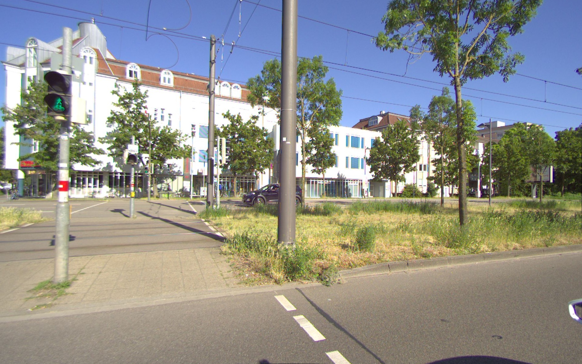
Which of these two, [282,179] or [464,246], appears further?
[464,246]

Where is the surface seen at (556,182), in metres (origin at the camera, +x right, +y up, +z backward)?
(46.15, 0.34, -52.28)

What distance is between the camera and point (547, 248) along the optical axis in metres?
7.00

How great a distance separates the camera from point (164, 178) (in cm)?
3918

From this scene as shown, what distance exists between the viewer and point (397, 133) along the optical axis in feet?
129

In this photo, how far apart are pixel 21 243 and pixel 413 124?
1982cm

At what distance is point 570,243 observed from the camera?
7.44 m

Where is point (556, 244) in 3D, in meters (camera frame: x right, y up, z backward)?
(6.35, -1.40, -7.20)

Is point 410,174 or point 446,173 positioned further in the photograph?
point 410,174

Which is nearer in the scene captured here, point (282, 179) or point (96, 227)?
point (282, 179)

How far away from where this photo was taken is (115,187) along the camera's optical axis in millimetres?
36545

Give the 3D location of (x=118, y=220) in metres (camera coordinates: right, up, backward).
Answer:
(-6.45, -1.29, -11.00)

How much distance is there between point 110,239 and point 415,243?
716 cm

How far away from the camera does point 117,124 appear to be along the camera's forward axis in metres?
36.5

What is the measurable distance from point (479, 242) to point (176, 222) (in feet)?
30.5

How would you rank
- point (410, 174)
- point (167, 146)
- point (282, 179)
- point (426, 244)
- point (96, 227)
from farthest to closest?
point (410, 174) > point (167, 146) > point (96, 227) > point (426, 244) > point (282, 179)

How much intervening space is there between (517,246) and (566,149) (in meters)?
54.9

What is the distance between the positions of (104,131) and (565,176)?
67.6m

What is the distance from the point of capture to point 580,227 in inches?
314

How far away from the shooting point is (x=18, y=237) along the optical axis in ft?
24.1

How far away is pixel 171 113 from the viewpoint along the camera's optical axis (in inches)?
1562

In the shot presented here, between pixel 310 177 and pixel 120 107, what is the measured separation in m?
31.5

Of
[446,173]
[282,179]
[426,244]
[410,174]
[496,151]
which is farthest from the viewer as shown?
[410,174]
